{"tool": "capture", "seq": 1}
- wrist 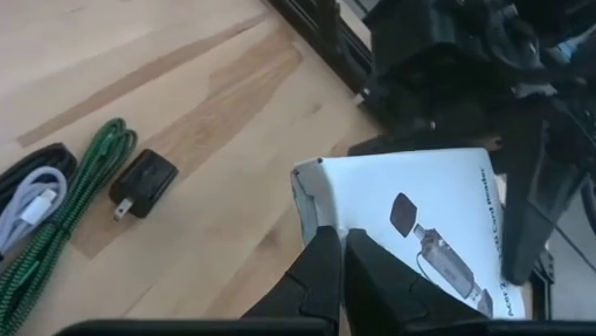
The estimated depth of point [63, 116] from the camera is 30.0 cm.
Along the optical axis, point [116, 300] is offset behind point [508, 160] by 8.0 cm.
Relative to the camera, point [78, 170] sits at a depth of 27.4 cm.
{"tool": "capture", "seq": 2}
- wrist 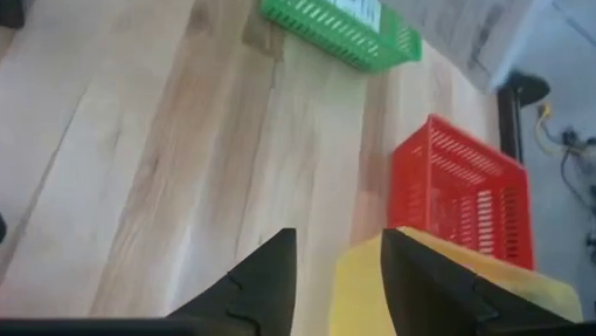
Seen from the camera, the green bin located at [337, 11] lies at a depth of 30.4 cm.
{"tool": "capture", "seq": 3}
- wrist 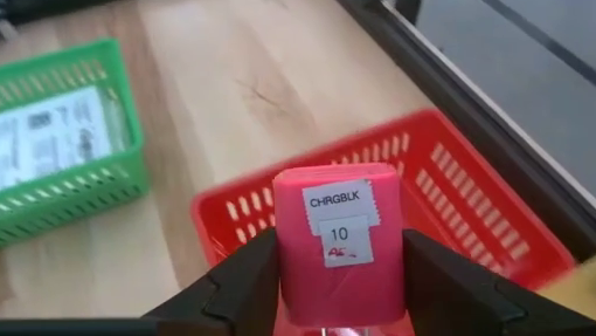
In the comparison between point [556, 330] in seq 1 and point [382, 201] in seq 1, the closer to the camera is point [556, 330] in seq 1.
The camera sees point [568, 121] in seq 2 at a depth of 268.8 cm.
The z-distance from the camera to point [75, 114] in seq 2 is 23.4 cm.
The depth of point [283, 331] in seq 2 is 8.0 cm.
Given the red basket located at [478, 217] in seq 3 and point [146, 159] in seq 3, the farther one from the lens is point [146, 159] in seq 3.
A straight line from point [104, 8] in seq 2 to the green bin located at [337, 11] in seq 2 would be 17.0 cm long.
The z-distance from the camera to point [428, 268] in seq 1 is 13.2 cm.
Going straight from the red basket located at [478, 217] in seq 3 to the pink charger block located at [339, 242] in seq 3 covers 15.1 cm.
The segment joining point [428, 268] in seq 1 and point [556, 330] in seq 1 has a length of 10.2 cm.
